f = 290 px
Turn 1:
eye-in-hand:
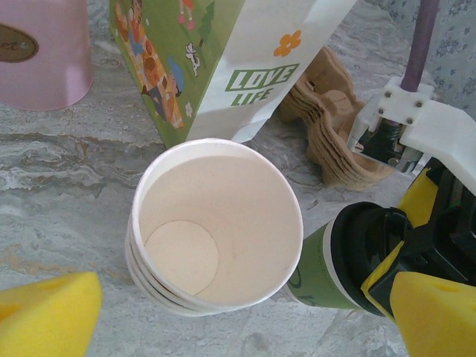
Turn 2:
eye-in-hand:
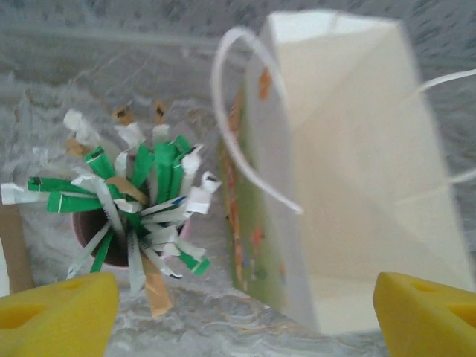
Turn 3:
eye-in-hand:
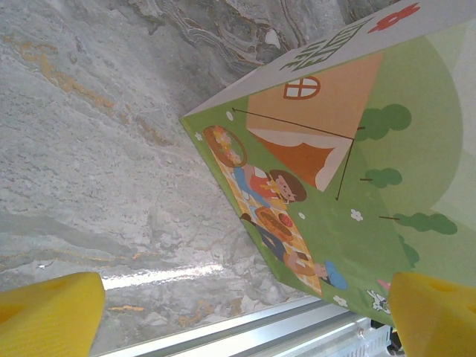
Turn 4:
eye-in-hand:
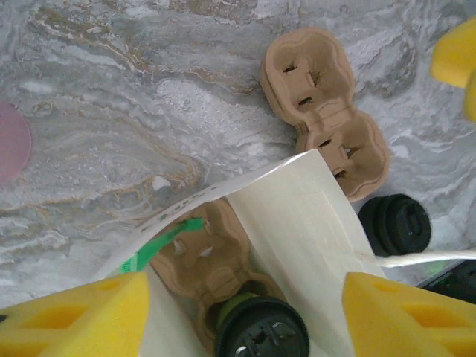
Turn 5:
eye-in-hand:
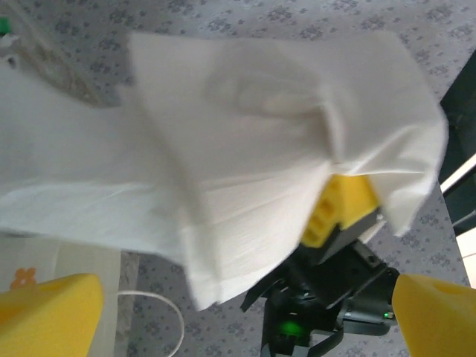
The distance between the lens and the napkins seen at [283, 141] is 0.157 m.
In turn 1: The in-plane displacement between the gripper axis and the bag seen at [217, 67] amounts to 0.021 m left and 0.054 m up.
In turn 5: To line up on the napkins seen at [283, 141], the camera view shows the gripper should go up.
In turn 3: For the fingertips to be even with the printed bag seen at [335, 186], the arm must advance 0.073 m.
